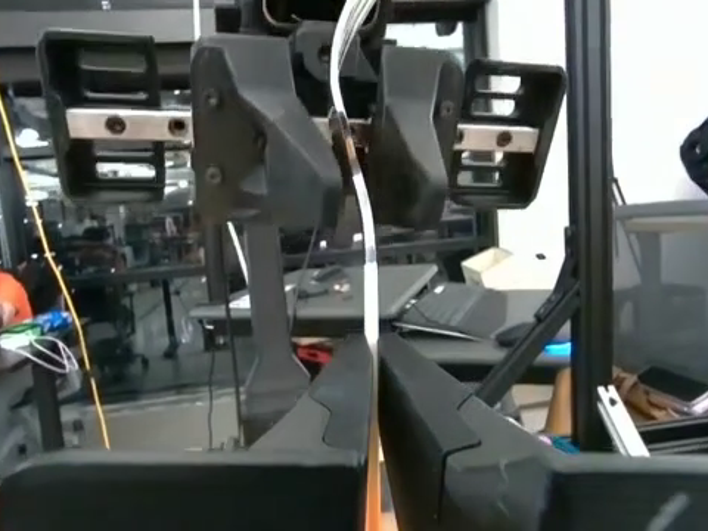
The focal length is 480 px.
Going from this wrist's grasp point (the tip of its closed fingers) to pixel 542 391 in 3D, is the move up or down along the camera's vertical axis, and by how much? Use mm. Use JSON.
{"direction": "down", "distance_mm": 200}

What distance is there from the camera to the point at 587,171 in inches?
20.59

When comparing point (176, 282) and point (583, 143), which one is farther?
point (176, 282)

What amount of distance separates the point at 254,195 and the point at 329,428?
0.103 m

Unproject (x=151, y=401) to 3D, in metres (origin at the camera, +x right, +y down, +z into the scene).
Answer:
(-1.360, 0.914, 3.099)

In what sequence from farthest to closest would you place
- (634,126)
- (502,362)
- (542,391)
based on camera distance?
(634,126), (542,391), (502,362)

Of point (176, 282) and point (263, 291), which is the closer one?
point (263, 291)

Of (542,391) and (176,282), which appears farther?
(176,282)

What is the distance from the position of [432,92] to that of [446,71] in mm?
12

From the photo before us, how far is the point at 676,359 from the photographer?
113.6 cm

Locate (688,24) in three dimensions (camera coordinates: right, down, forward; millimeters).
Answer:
(1702, -1232, 2541)

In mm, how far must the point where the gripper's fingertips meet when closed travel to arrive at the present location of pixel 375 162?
76

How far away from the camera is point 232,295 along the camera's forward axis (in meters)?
1.076

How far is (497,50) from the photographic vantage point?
3317 mm

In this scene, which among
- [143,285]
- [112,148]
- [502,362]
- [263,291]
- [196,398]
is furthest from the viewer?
[143,285]

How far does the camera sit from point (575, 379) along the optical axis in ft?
1.838

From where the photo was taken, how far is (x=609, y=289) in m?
0.538

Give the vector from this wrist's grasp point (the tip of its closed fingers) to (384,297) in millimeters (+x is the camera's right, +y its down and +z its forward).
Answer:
(60, 48, 925)

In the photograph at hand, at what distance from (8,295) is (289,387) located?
2.146 m

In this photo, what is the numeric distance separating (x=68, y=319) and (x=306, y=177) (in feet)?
7.719

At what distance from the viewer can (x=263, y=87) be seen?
5.47 inches

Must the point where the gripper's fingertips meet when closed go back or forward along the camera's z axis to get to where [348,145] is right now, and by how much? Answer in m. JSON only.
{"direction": "forward", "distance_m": 0.051}

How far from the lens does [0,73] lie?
107.57 inches

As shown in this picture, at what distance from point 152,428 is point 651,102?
11.103 ft

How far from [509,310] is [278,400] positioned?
2.322ft

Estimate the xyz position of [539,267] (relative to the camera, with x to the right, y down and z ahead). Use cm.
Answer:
(111.9, 1.5, 297.2)

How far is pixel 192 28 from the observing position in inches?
116.48
